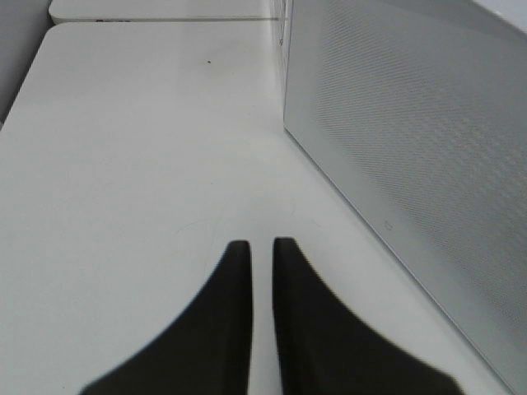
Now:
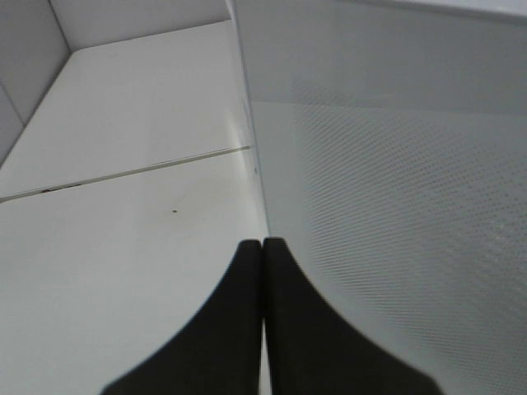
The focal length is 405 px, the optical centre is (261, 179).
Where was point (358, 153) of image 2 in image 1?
[359, 48]
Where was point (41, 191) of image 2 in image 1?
[96, 20]
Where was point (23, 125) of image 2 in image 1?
out of view
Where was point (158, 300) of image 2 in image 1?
[192, 127]
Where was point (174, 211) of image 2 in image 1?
[209, 61]
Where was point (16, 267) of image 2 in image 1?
[82, 81]
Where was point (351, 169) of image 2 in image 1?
[352, 58]
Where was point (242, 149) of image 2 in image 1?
[271, 19]
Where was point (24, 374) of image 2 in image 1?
[96, 155]
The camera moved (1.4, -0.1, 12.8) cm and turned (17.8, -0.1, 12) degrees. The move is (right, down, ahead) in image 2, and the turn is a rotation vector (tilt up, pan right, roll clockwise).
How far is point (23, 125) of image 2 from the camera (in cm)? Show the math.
Match in image 1: out of view, so can't triangulate
Estimated depth ≈ 73.5 cm
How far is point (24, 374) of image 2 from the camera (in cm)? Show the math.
Match in image 1: (96, 155)
Lens distortion: small
Without the rotation = (96, 155) rotated by (-17.8, 0.1, -12) degrees = (102, 319)
Shift in x = 102 − 24 = 78 px
Pixels from centre = 102 − 261 = -159 px
Depth = (focal length × move right − pixels from centre × move ahead) / shift = (405 × 1.4 − (-159) × 12.8) / 78 = (567 − (-2035.2)) / 78 = 2602.2 / 78 = 33.4 cm
